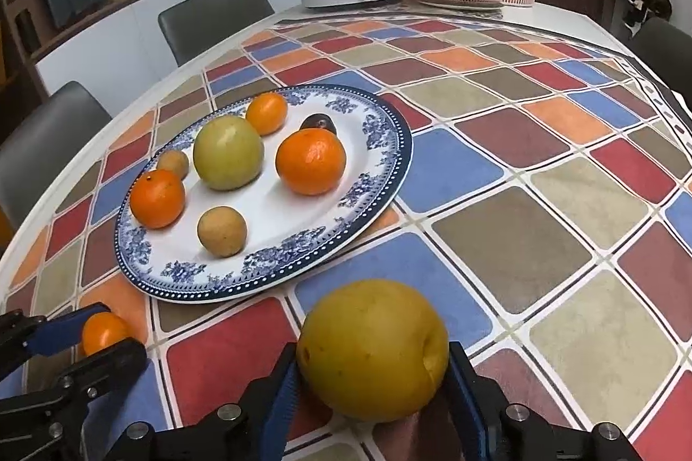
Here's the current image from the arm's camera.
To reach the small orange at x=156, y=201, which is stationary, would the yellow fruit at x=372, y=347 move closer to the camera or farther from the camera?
farther
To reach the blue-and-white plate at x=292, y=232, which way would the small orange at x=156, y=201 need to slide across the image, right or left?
right
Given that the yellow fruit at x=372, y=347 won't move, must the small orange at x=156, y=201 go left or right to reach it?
right
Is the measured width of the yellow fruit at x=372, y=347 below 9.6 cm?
yep
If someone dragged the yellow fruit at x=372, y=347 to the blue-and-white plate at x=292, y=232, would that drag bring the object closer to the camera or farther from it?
farther
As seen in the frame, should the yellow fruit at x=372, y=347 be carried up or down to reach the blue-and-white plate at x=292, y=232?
up
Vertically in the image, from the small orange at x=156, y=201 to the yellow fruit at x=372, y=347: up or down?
down
